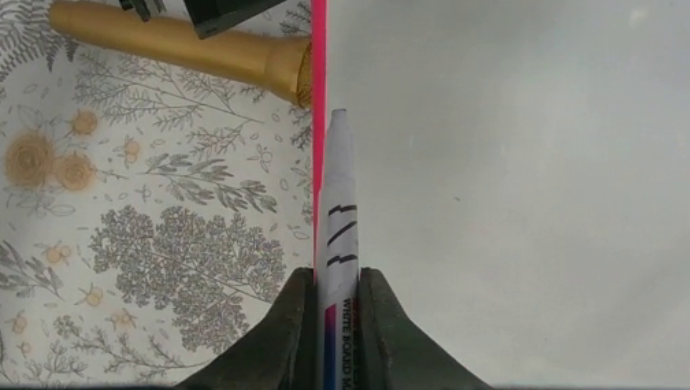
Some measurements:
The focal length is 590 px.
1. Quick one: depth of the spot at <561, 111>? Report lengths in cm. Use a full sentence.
The depth of the spot at <561, 111> is 22 cm.
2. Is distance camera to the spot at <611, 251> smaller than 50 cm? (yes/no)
yes
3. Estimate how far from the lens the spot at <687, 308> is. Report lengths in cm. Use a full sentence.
From the lens, the spot at <687, 308> is about 28 cm away.
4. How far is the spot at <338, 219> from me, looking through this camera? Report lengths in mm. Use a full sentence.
The spot at <338, 219> is at a depth of 145 mm.
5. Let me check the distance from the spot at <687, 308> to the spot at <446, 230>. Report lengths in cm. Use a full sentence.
The spot at <446, 230> lies at a distance from the spot at <687, 308> of about 12 cm.
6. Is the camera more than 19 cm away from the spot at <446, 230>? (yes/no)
yes
